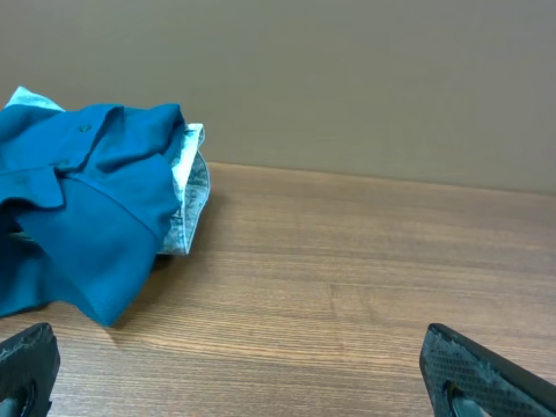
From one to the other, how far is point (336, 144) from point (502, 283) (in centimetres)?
30.1

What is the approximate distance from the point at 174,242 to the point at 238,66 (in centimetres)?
31.3

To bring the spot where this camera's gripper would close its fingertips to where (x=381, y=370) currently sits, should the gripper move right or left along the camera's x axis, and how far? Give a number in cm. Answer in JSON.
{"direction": "right", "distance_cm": 9.1}

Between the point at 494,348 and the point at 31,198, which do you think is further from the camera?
the point at 494,348

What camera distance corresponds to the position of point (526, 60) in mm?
556

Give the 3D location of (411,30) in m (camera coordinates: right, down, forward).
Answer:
(0.180, -0.242, 0.528)

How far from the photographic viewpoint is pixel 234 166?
612mm

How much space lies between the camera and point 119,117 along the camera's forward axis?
40.4 cm

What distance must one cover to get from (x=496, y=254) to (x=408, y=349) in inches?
8.91

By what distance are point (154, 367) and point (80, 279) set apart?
8.8 centimetres

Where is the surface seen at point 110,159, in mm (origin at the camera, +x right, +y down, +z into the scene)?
(-157, -46, 338)

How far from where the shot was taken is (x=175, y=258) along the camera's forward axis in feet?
1.27

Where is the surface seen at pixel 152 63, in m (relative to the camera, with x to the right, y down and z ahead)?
(-0.185, -0.213, 0.535)

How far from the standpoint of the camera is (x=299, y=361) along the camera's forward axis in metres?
0.30

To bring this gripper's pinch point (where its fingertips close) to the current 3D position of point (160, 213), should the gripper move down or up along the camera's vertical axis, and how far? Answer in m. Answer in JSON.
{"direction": "up", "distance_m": 0.030}

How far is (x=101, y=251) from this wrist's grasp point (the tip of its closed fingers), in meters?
0.23

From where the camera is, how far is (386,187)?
61.1cm

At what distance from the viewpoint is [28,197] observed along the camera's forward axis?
261 mm

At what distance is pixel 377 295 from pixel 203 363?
0.19 metres

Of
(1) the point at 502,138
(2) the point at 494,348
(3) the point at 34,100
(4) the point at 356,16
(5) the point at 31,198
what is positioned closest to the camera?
(5) the point at 31,198

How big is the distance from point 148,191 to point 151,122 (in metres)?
0.12

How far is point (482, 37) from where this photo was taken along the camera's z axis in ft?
1.76

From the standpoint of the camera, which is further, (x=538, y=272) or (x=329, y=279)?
(x=538, y=272)

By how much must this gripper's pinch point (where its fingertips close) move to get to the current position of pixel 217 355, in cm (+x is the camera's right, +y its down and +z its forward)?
(-3.8, 8.2, 19.8)

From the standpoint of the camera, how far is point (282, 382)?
28.1 cm

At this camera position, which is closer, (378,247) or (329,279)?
(329,279)

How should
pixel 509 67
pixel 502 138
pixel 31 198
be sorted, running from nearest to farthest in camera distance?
pixel 31 198, pixel 509 67, pixel 502 138
